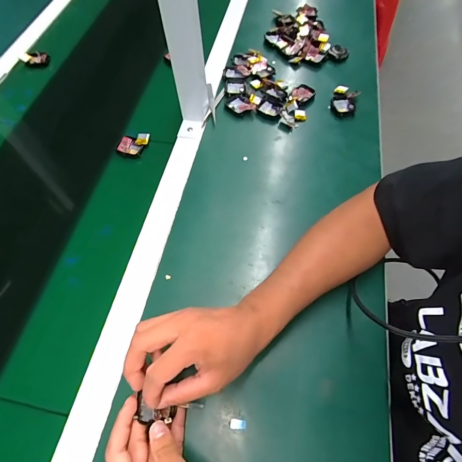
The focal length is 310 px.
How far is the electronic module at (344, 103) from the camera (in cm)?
57.0
